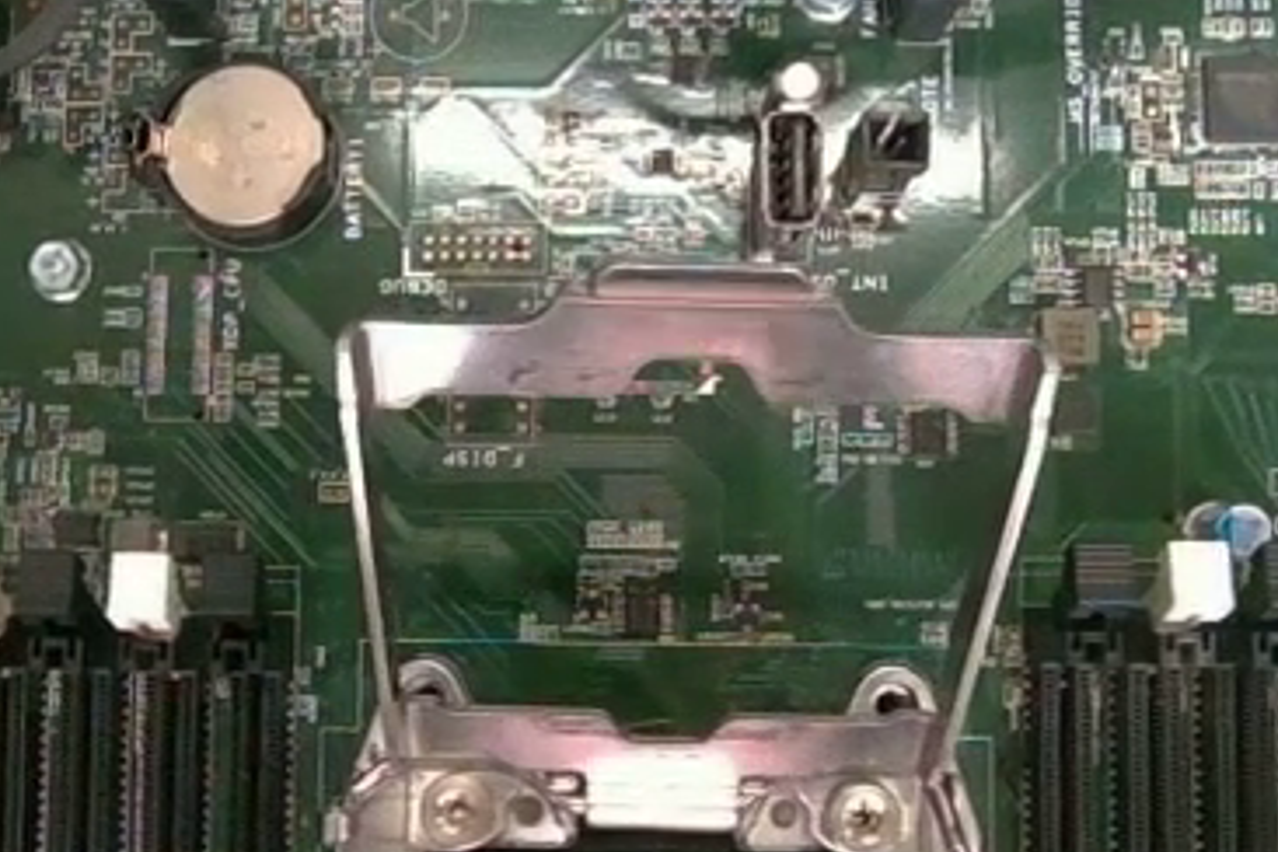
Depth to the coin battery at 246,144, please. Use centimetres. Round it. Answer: I'd say 17 cm.
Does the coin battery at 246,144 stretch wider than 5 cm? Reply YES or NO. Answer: NO
